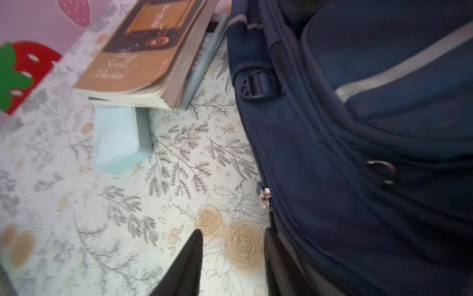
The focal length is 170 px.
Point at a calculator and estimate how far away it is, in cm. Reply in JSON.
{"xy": [204, 56], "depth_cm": 23.9}
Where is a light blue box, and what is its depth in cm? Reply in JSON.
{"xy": [120, 138], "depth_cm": 20.7}
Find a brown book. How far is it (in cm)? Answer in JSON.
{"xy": [143, 51], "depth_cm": 21.5}
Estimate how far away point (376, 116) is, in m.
0.102
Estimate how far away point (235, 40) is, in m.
0.187
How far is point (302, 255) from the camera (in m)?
0.129
